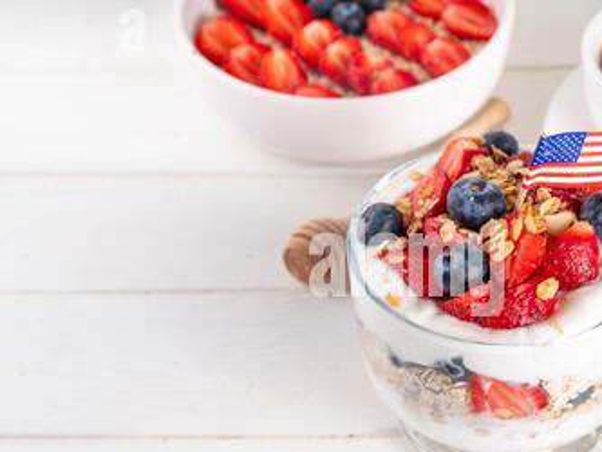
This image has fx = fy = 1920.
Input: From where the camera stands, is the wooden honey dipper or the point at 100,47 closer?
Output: the wooden honey dipper
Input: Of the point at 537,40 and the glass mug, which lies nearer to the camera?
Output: the glass mug
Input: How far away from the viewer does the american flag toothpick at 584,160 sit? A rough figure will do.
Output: 612 millimeters
